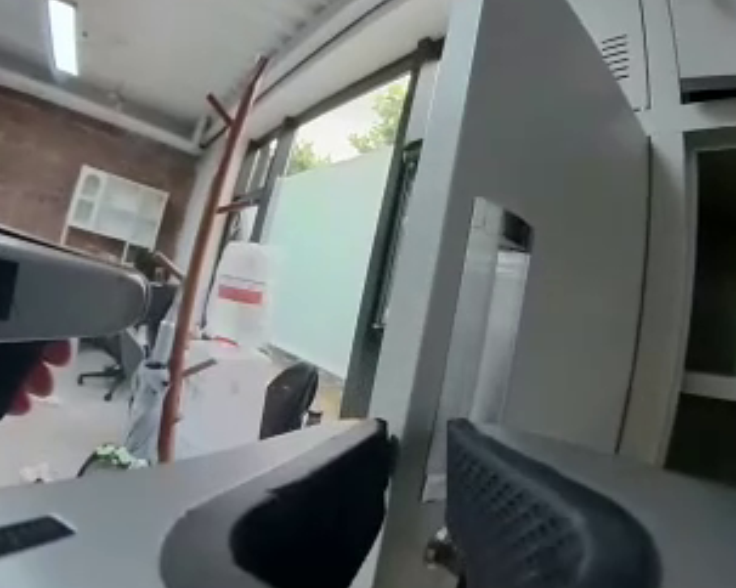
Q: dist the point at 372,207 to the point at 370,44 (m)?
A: 1.0
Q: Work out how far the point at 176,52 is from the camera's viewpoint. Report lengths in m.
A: 2.7
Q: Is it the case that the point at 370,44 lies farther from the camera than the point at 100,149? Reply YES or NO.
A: NO
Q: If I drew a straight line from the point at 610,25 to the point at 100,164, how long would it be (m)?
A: 5.0
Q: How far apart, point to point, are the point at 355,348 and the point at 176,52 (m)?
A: 3.1
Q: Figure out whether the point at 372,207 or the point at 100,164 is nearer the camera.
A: point at 372,207
